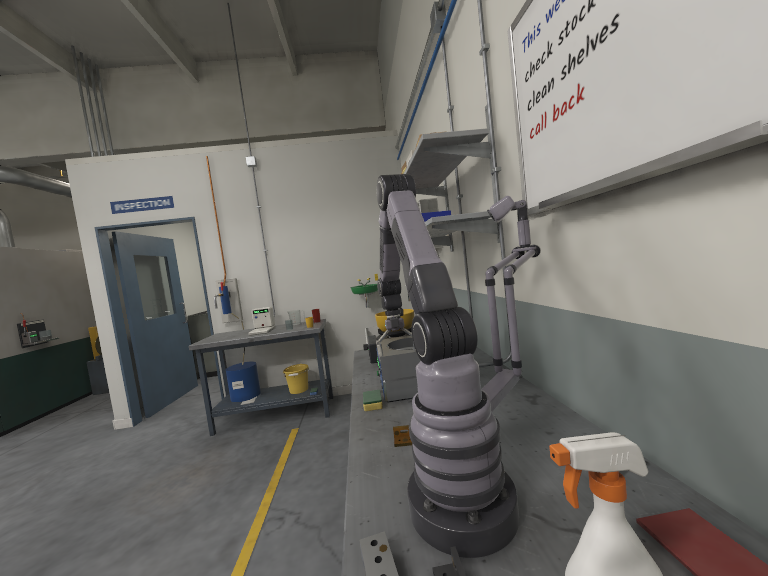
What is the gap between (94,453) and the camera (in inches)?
107.07

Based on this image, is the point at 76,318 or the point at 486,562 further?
the point at 76,318

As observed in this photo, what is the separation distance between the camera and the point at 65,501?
2103mm

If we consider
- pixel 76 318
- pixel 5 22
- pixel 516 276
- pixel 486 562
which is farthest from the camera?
pixel 76 318

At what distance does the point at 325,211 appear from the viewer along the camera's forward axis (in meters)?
3.215

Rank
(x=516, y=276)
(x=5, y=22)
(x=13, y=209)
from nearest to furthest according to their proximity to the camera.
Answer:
(x=516, y=276) → (x=5, y=22) → (x=13, y=209)

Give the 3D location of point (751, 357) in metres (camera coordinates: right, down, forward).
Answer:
(0.574, 0.109, 0.475)

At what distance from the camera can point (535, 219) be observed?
99.0cm

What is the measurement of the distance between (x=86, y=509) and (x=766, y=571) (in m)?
3.123

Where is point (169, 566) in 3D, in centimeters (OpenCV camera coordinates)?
(-106.2, 137.9, 150.6)

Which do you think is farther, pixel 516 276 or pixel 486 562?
pixel 516 276

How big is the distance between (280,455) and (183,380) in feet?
7.978

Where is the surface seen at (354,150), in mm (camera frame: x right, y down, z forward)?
(-311, -1447, 3202)

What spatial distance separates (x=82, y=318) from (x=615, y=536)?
243.45 inches

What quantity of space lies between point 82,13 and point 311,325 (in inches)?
146.60

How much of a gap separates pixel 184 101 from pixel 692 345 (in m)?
4.994

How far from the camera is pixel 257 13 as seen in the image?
3.157m

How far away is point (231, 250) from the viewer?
10.369 ft

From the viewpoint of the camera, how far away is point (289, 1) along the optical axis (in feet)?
10.056

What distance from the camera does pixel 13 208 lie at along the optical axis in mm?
5937

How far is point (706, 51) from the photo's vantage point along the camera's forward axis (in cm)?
47.4

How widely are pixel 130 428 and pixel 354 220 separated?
124.87 inches
